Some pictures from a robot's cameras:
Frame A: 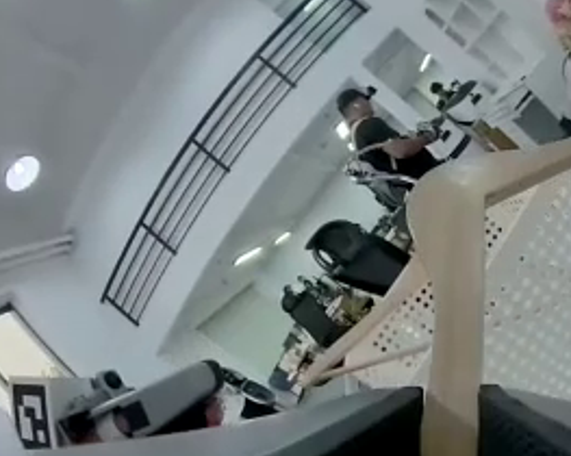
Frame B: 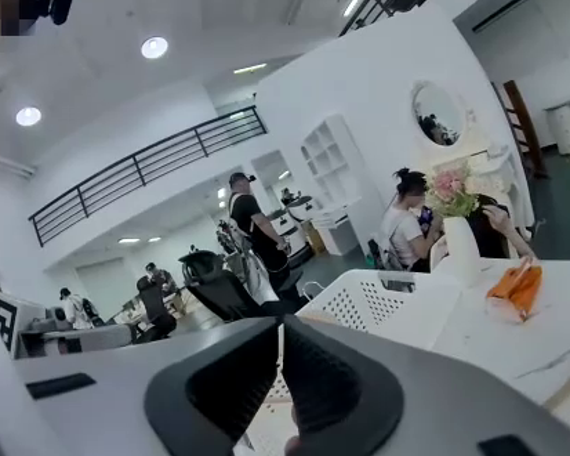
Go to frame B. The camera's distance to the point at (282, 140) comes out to 4.2m.
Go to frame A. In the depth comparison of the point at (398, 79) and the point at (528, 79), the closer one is the point at (528, 79).
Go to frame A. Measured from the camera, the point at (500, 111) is 2.2m away.
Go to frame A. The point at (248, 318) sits 6.8m from the camera.
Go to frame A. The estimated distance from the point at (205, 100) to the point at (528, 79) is 4.4m.
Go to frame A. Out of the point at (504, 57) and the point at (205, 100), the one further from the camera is the point at (205, 100).
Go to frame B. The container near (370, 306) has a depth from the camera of 0.4m.
